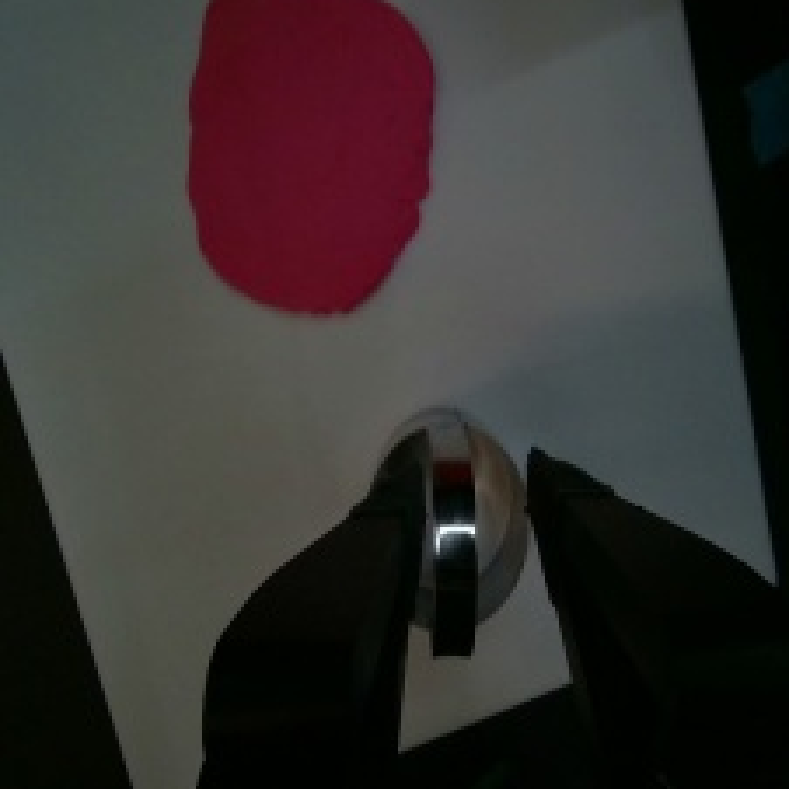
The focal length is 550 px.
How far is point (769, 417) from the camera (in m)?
0.215
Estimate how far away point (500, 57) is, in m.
0.192
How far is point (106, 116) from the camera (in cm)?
18.6
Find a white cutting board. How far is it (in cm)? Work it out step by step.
Location: (563, 281)
Edge pixels: (26, 420), (729, 307)
Size in the image = sqrt((729 - 26)^2 + (420 - 307)^2) = 712 px
Physical size: about 26.2 cm
Depth = focal length * physical size / size in the image = 550 * 26.2 / 712 = 20.2 cm
